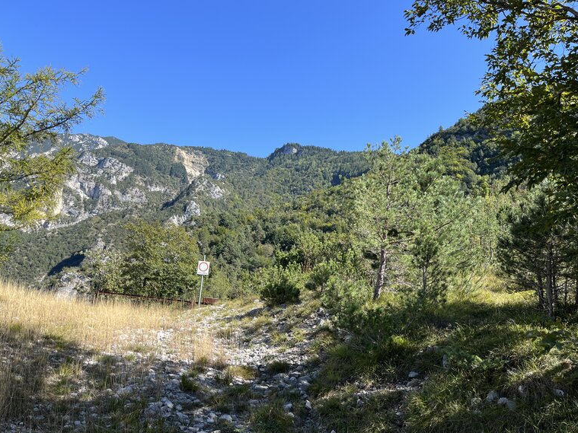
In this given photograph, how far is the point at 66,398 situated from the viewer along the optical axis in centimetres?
395

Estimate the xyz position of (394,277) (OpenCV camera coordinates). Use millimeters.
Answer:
(3491, 2009, 10097)

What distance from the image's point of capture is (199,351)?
671cm

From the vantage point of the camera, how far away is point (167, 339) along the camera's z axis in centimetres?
782

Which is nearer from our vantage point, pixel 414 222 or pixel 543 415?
pixel 543 415

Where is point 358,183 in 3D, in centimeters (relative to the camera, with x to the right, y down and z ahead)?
(224, -108, 989)

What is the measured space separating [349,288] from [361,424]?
360 cm

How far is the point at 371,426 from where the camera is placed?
364 centimetres

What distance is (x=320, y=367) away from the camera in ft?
19.2

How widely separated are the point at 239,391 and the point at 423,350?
3104 mm

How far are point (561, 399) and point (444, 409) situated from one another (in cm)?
108

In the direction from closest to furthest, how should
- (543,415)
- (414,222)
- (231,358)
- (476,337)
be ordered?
(543,415) < (476,337) < (231,358) < (414,222)

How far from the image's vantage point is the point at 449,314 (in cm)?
642

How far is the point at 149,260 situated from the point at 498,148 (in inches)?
852

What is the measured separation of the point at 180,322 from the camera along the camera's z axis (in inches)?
417

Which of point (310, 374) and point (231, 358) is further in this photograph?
point (231, 358)

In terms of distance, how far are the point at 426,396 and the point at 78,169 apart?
31.8 feet

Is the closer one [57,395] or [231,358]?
[57,395]

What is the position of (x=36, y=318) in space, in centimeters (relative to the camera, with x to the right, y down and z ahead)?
(-590, 239, 718)

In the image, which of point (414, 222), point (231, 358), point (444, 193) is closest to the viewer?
point (231, 358)

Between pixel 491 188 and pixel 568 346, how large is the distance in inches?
2591

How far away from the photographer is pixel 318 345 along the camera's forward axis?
694cm

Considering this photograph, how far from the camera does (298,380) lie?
5.44 m
